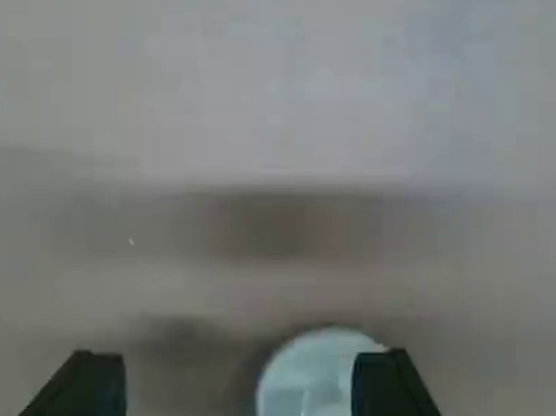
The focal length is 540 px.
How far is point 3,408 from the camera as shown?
0.230 m

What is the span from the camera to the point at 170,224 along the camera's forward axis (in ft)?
0.718

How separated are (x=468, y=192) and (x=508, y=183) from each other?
0.016m

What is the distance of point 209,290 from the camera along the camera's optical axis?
22.1 cm

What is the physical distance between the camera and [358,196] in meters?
0.215

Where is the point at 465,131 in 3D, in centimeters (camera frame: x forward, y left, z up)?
(21.0, -7.4, 3.0)

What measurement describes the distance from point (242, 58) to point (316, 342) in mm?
118

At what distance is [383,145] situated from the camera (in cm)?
21.2

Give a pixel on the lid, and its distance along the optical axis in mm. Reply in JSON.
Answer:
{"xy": [310, 401], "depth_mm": 222}

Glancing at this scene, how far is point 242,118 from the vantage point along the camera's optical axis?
0.213 metres

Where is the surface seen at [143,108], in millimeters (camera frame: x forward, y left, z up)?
(214, 54, 40)

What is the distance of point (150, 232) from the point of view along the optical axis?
21.9 centimetres

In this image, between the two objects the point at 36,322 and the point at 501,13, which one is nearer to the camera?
the point at 501,13

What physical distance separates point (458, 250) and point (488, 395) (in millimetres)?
62

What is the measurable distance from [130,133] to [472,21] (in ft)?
0.465

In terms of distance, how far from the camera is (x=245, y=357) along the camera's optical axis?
0.735 ft
